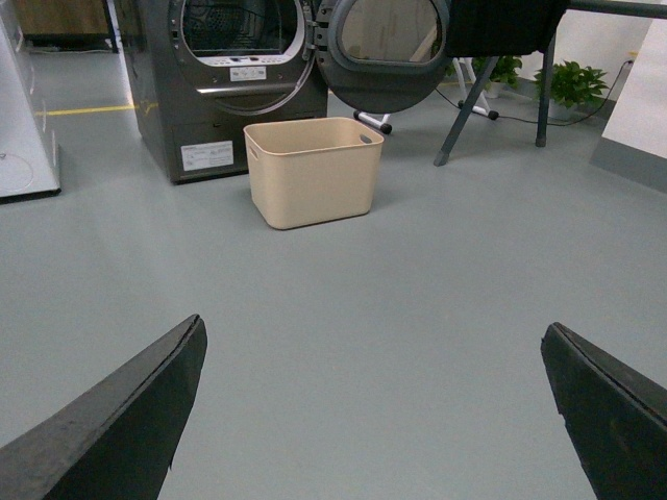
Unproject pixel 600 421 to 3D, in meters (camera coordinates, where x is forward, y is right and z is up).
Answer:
(0.081, 0.053, -0.033)

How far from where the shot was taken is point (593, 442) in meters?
0.08

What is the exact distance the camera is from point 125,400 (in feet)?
0.23

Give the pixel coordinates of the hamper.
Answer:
(313, 172)

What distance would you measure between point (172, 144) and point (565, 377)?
1422 mm

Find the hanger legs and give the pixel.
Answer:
(464,108)

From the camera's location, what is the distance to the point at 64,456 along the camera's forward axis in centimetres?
5.9

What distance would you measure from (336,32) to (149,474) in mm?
1477

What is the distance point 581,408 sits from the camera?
0.09 meters

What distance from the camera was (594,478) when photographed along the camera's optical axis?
83mm

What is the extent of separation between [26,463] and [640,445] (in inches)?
3.89

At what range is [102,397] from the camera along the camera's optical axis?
0.231 feet

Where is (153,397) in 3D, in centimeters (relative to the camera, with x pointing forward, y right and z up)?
(7.7, -3.3, -2.6)

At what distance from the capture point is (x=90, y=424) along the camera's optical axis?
65mm

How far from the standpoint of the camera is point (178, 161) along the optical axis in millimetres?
1374
